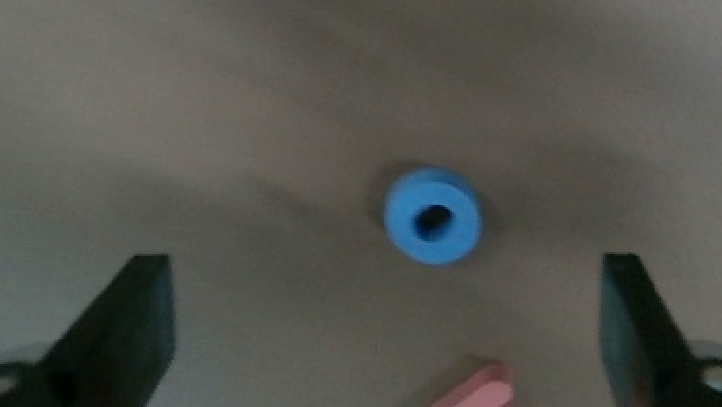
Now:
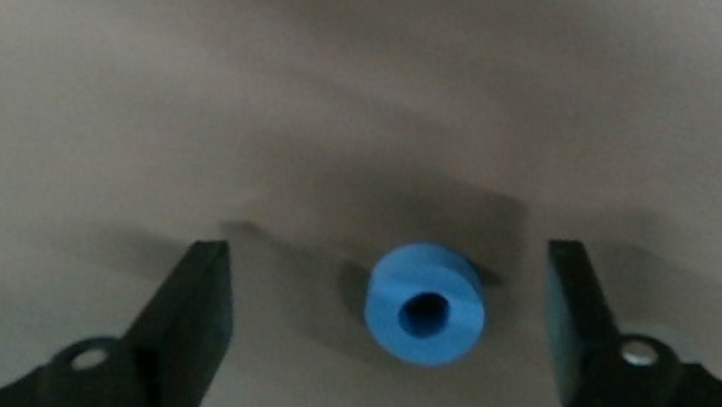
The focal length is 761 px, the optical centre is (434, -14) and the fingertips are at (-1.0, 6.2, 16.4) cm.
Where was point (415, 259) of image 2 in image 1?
[424, 179]
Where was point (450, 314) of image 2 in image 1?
[454, 222]
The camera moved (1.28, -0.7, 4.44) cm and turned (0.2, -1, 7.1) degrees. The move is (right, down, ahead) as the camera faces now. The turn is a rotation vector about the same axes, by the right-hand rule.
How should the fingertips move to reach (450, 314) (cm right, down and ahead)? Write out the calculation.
Same point in image 1: (454, 222)
Lens distortion: small
Without the rotation = (454, 222) rotated by (-0.2, 1, -7.1) degrees = (497, 220)
Disparity in y = 220 − 314 = -94 px
Pixels from centre = 220 − (-14) = 234 px
Depth = (focal length × move down − pixels from centre × move ahead) ÷ disparity = (761 × (-0.7) − 234 × 4.44) ÷ (-94) = (-532.7 − 1038.96) ÷ (-94) = -1571.66 ÷ (-94) = 16.7 cm
Right of the camera = (x − centre x) × depth ÷ focal length = (450 − 434) × 16.7 ÷ 761 = 0.4 cm
Down from the camera = (y − centre y) × depth ÷ focal length = (314 − (-14)) × 16.7 ÷ 761 = 7.2 cm
From the fingertips = (right, down, depth) − fingertips = (0.4, 7.2, 16.7) − (-1.0, 6.2, 16.4) = (1.4, 1.0, 0.3) cm
Between the fingers? maybe
